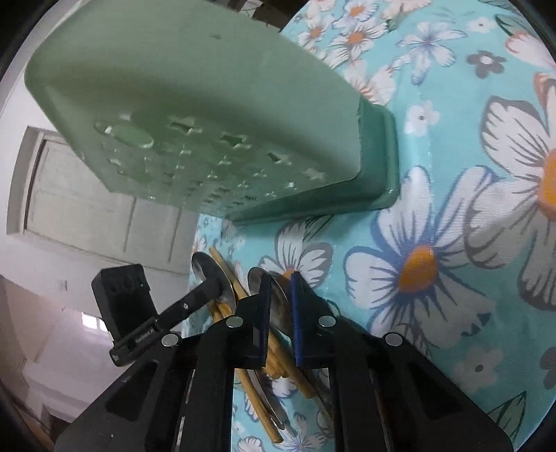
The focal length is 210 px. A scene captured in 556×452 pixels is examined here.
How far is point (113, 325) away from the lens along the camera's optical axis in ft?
0.556

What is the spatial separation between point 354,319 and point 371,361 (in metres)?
0.029

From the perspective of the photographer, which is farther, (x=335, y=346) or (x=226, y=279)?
(x=226, y=279)

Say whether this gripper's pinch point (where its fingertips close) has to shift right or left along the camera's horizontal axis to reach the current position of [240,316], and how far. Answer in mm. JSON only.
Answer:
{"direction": "left", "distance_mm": 20}

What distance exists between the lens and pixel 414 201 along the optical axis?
78mm

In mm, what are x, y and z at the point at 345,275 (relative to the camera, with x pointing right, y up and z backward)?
(31, -24, -102)

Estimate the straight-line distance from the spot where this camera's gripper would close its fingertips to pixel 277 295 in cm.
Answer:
0.9

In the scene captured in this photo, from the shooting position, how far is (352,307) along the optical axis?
9.4 centimetres

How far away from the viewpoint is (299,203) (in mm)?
126

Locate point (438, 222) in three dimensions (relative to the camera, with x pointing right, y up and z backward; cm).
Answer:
(5.9, 0.2, -6.6)

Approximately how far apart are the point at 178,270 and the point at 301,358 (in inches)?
72.12

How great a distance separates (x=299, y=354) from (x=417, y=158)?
95 mm

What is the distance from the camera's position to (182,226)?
64.44 inches

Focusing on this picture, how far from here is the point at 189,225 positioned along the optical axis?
5.478 ft

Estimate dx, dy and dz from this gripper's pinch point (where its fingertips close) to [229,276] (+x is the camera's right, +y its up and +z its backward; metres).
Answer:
(-0.058, -0.015, -0.086)

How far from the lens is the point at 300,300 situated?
9.8cm

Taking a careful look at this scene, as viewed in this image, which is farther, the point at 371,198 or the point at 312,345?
the point at 371,198

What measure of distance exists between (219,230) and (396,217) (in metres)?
0.254

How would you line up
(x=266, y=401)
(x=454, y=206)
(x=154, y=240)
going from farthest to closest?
1. (x=154, y=240)
2. (x=266, y=401)
3. (x=454, y=206)

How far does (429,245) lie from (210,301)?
0.213 meters

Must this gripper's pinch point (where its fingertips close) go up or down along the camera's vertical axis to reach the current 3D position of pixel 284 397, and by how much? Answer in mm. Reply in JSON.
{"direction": "down", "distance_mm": 81}

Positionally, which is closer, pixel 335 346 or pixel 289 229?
pixel 335 346

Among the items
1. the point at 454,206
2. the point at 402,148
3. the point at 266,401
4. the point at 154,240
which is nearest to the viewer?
the point at 454,206

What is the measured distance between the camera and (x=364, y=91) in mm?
111

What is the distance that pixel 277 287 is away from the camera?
0.125 metres

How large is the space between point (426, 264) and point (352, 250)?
0.133ft

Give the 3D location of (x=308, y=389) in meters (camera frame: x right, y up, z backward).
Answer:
(0.014, -0.090, -0.093)
